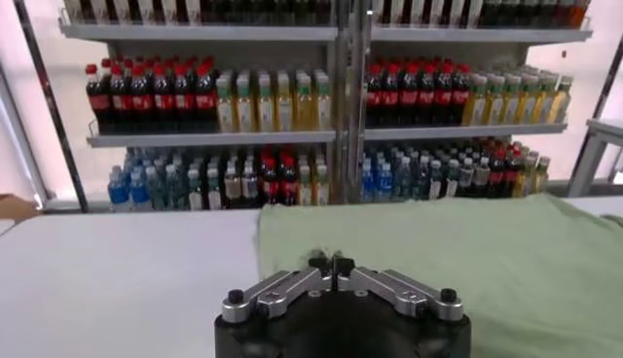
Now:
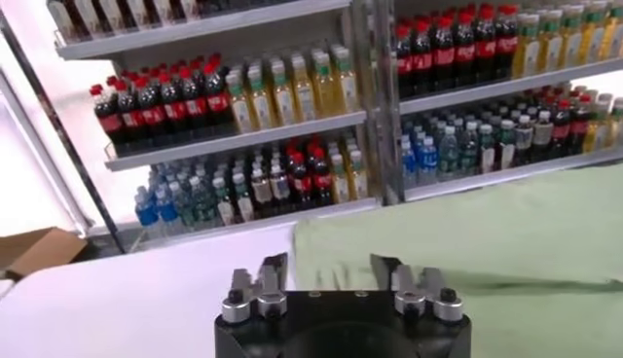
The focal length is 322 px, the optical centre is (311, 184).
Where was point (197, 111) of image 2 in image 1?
[184, 105]
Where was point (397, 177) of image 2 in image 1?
[355, 194]
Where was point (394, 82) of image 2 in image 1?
[363, 111]
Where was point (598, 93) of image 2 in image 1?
[529, 150]
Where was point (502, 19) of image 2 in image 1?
[459, 75]
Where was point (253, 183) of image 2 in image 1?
[225, 179]
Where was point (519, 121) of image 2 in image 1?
[464, 162]
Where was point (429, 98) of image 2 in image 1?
[391, 130]
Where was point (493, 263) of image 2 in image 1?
[396, 251]
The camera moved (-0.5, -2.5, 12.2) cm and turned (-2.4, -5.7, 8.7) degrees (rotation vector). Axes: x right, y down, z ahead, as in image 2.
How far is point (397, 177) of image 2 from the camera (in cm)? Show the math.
Match in image 1: (355, 194)
Lens distortion: small
With the camera's turn undone = (355, 194) rotated by (2.4, 5.7, -8.7) degrees = (388, 171)
Disparity in x = 388 - 397 = -9 px, too small to triangulate
Depth by eye: about 114.3 cm
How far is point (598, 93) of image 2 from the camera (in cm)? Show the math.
Match in image 1: (529, 150)
Lens distortion: small
With the camera's turn undone = (529, 150) rotated by (2.4, 5.7, -8.7) degrees = (571, 95)
Disparity in x = 571 - 598 = -27 px
Pixels from centre = 571 - 311 = 260 px
Depth = (focal length * move right - pixels from centre * move ahead) / disparity = (322 * (-0.5) - 260 * 12.2) / (-27) = (-161 - 3172) / (-27) = -3333 / (-27) = 123.4 cm
